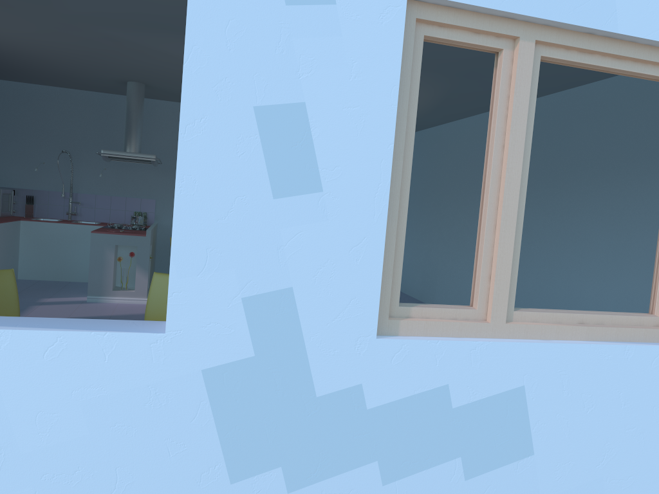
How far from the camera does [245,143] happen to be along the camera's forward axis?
1.95 meters

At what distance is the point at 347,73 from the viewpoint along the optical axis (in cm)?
202

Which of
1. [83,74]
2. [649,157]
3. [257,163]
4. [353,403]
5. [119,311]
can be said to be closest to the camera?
[257,163]

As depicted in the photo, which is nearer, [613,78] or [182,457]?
[182,457]

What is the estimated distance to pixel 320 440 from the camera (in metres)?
2.11

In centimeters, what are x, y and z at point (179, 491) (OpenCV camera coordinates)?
(-52, 85, 199)

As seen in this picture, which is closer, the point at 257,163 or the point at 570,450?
the point at 257,163

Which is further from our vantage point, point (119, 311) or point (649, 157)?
point (119, 311)

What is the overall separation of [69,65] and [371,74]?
5.28m

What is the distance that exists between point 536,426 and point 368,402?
745 millimetres

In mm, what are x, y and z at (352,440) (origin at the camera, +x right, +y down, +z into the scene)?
(88, 725, 2139)

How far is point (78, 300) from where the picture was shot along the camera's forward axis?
19.9ft

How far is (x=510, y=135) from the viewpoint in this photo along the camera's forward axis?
226cm

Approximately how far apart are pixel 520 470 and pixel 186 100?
1936 mm

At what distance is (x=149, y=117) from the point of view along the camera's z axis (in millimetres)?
7887

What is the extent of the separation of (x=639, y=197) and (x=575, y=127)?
1140mm

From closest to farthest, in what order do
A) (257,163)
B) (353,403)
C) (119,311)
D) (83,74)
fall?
(257,163) → (353,403) → (119,311) → (83,74)

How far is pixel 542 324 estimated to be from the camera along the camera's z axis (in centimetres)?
238

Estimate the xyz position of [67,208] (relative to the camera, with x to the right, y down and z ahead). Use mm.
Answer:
(-3532, -517, 7705)

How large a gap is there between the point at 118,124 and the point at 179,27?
374 cm

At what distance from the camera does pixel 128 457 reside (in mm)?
1935

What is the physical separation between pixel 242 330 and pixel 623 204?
11.8 feet

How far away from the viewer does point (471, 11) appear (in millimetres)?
2177
